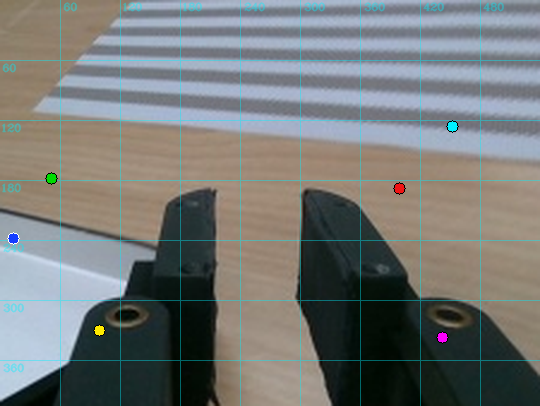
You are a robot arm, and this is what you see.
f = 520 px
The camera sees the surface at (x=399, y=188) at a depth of 215 mm.
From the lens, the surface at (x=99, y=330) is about 65 mm away.
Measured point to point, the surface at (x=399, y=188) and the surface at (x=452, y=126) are 42 mm apart.
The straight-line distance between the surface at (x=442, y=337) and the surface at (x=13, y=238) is 191 mm.
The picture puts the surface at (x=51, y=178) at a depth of 261 mm.
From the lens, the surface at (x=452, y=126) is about 233 mm away.
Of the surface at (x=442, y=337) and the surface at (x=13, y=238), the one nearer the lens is the surface at (x=442, y=337).
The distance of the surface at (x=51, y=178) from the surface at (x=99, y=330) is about 219 mm.
